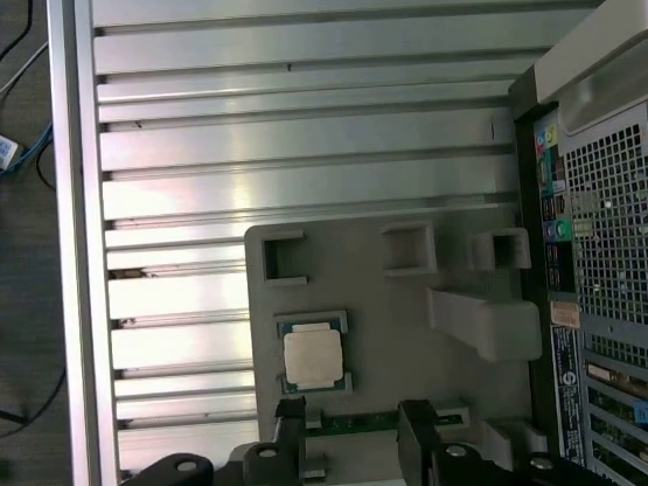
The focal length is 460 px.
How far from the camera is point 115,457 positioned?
0.363 metres

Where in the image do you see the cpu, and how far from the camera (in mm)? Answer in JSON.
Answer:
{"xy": [312, 354], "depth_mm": 348}

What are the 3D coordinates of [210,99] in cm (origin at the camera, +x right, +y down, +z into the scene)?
(-9.2, -11.6, 37.5)

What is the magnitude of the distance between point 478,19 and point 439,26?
0.033m

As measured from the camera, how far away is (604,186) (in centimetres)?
28.0

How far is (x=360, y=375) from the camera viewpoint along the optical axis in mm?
363

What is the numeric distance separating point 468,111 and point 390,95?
2.59 inches

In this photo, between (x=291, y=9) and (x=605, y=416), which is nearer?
(x=605, y=416)

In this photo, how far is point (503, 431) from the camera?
35.1 cm

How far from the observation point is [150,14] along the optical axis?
0.376 meters

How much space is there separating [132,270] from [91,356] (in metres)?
0.076

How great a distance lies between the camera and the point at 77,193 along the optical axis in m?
0.372

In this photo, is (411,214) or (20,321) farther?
(20,321)

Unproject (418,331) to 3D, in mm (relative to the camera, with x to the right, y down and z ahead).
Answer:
(75, 70, 365)

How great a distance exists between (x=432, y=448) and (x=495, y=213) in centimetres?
28.9

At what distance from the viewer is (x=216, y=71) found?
376mm

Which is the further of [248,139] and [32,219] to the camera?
[32,219]

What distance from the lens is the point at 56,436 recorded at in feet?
3.809
